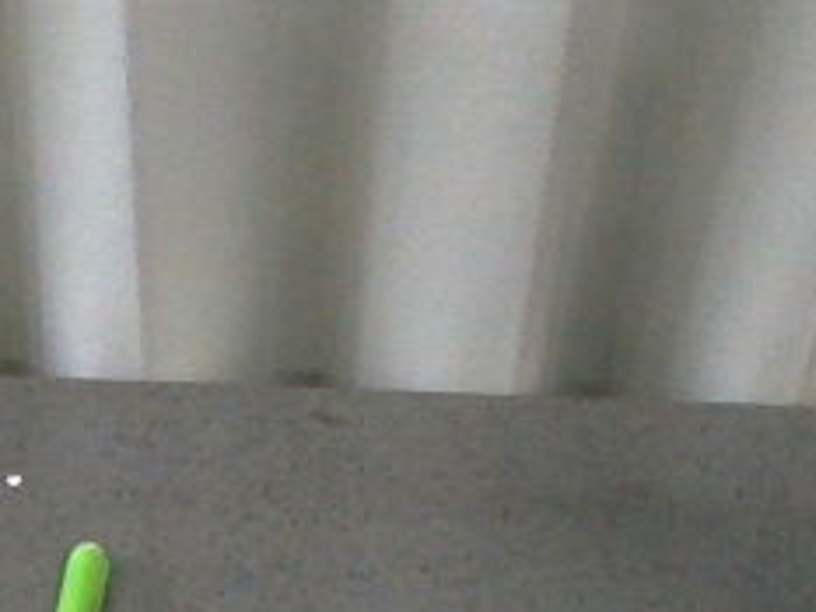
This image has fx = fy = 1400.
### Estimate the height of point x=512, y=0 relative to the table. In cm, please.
about 19.0 centimeters

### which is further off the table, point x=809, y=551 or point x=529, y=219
point x=529, y=219

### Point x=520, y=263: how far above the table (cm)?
about 7.2 centimeters

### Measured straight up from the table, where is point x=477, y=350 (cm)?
about 2.4 centimeters

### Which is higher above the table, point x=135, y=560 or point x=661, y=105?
point x=661, y=105

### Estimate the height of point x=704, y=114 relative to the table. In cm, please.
about 13.1 centimeters

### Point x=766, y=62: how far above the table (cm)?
about 16.4 centimeters

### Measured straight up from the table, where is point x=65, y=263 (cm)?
about 5.8 centimeters

